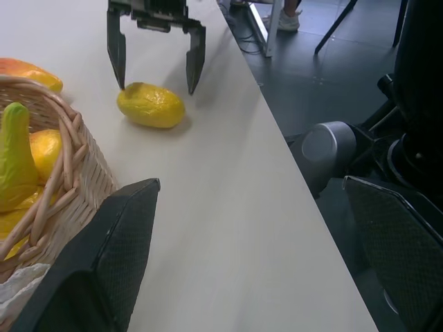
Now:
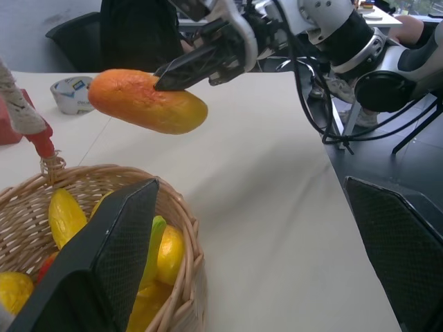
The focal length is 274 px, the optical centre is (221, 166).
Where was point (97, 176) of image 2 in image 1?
out of view
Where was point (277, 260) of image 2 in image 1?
[196, 154]
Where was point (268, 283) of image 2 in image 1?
[190, 176]
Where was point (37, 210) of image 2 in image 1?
out of view
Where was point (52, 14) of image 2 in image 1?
out of view
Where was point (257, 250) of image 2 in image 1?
[174, 149]
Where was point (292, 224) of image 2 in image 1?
[208, 118]
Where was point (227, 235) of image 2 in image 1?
[141, 141]
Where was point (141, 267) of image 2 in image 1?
on the gripper
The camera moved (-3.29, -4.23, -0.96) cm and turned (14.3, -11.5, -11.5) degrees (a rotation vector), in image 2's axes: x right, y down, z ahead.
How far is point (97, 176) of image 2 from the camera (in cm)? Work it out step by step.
Match in image 1: out of view, so can't triangulate
Depth ≈ 27.8 cm
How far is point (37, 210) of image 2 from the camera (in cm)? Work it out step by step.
Match in image 1: out of view, so can't triangulate
Depth ≈ 25.8 cm
